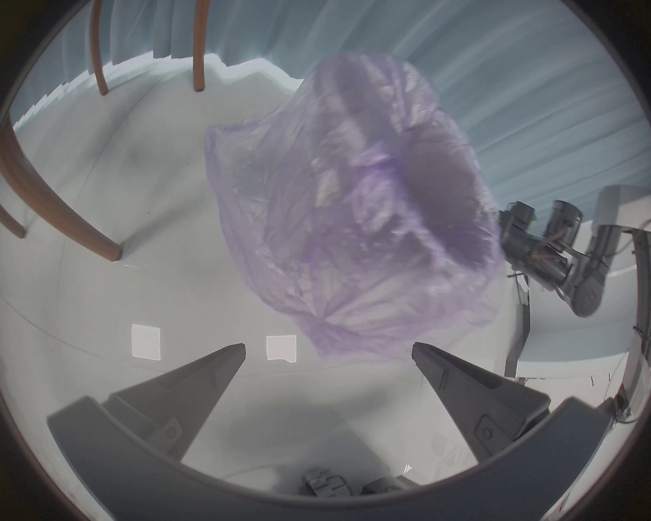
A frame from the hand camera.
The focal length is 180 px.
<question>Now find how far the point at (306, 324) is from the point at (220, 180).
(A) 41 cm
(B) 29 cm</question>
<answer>(B) 29 cm</answer>
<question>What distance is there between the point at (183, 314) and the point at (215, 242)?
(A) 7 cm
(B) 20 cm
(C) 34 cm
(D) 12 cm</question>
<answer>(D) 12 cm</answer>
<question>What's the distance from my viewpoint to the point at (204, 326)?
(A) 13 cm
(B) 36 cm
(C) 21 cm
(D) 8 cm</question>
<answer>(C) 21 cm</answer>
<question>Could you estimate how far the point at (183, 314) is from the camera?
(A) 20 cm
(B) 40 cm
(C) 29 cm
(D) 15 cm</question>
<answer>(A) 20 cm</answer>
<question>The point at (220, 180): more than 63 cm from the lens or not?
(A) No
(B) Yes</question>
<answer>(A) No</answer>
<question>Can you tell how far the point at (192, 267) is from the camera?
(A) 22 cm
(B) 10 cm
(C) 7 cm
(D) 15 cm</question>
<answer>(A) 22 cm</answer>
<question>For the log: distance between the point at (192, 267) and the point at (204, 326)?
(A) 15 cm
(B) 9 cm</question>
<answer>(B) 9 cm</answer>
